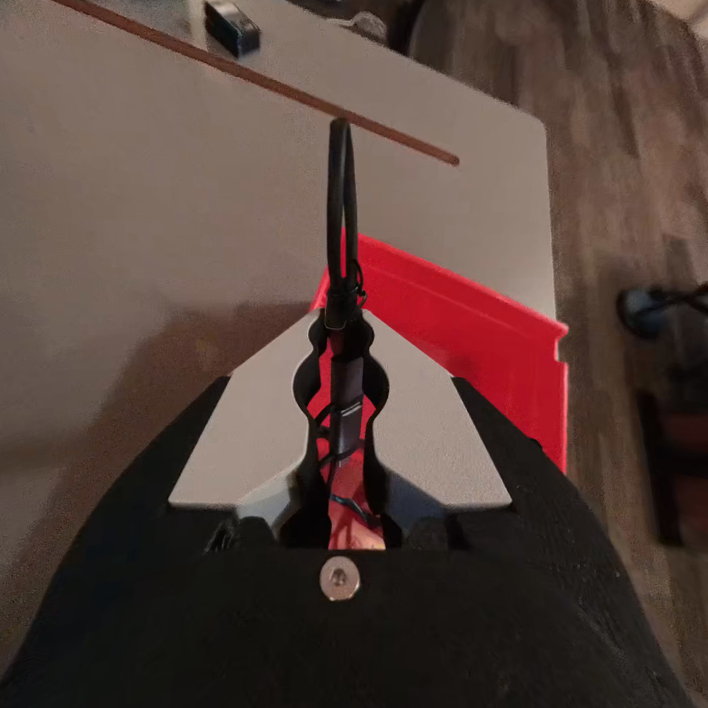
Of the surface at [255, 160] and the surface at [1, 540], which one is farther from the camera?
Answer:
the surface at [255, 160]
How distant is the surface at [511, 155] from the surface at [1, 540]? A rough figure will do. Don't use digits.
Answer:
seventy centimetres
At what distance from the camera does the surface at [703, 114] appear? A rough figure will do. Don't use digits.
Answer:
two hundred forty-three centimetres
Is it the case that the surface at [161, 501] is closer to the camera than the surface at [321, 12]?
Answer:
yes
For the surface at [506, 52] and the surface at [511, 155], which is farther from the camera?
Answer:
the surface at [506, 52]
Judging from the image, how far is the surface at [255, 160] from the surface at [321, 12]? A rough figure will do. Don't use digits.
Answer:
one hundred eighty-one centimetres
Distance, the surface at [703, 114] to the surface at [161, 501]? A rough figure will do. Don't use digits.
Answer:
three hundred eighty-four centimetres
